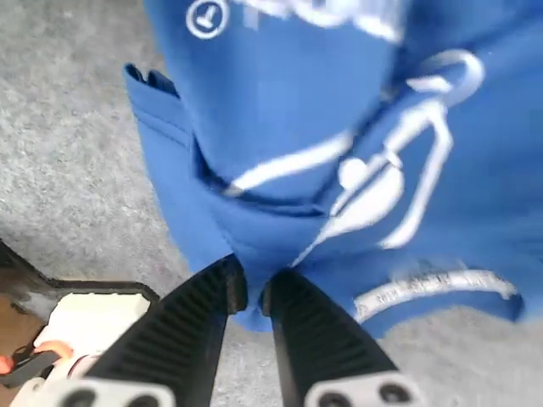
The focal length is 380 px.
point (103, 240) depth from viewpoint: 21 cm
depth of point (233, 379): 28 cm
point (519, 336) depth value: 23 cm
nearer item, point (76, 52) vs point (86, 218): point (76, 52)
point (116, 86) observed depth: 16 cm
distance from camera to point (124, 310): 23 cm
